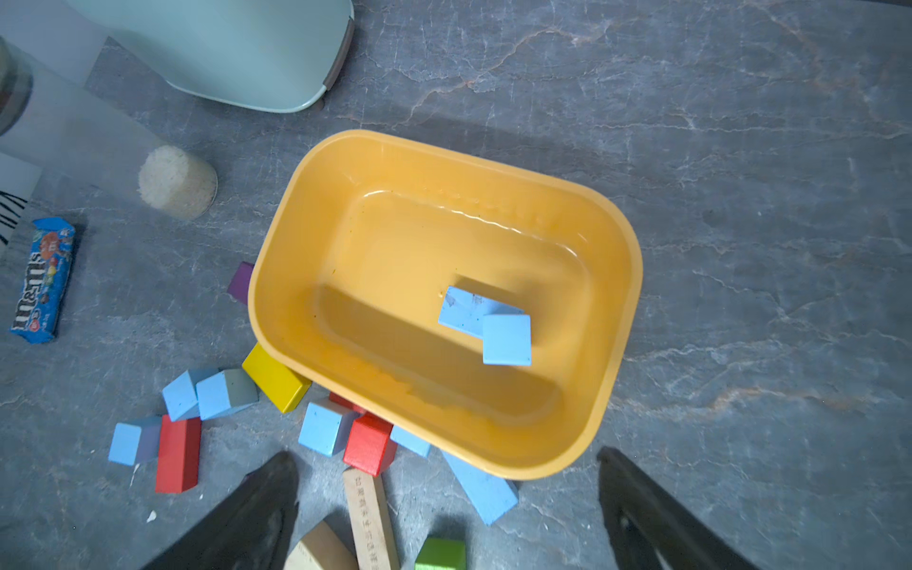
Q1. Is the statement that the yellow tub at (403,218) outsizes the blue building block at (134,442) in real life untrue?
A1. No

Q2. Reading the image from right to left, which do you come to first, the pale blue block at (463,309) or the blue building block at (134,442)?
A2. The pale blue block

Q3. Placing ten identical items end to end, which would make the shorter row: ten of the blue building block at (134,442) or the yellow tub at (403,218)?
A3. The blue building block

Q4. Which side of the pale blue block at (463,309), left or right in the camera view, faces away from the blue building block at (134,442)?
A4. Right

